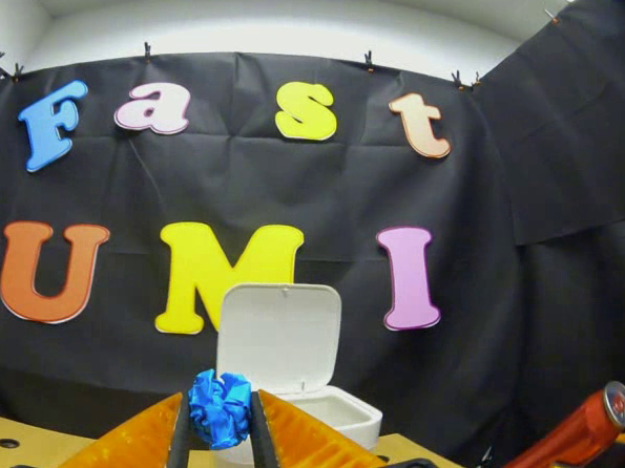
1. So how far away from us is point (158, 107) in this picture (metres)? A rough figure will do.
Close to 0.82 m.
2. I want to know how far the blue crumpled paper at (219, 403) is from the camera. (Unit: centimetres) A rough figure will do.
Around 13 cm.
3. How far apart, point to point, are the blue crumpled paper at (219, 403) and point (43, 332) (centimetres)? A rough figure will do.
Approximately 71 cm.
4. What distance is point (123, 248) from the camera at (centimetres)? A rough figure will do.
68 cm, roughly.
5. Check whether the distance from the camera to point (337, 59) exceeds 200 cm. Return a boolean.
False
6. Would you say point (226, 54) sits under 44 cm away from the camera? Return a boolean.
False
